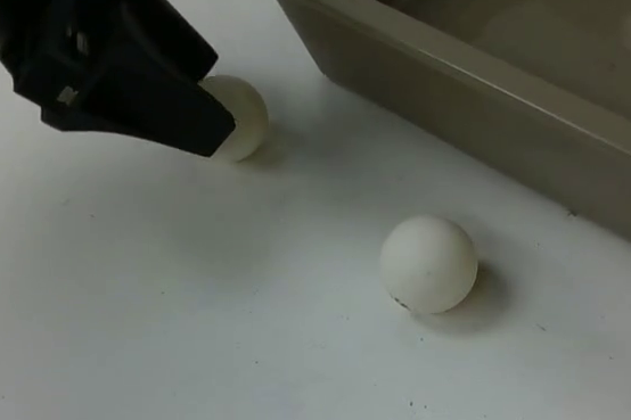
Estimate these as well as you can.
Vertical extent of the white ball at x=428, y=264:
4cm.
